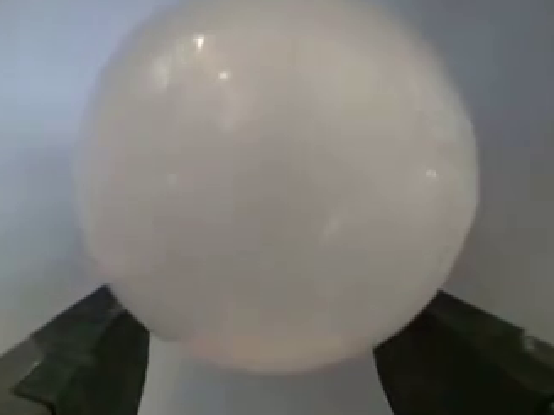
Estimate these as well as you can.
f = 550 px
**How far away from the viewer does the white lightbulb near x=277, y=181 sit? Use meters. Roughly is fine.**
0.07 m.

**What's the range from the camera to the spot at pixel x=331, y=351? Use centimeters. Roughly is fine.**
8 cm.

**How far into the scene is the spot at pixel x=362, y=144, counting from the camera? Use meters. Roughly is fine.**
0.07 m.

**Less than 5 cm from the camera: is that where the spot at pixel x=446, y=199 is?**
No.

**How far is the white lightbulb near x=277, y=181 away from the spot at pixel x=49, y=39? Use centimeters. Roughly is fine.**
5 cm.

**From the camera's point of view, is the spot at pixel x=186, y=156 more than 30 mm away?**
Yes.

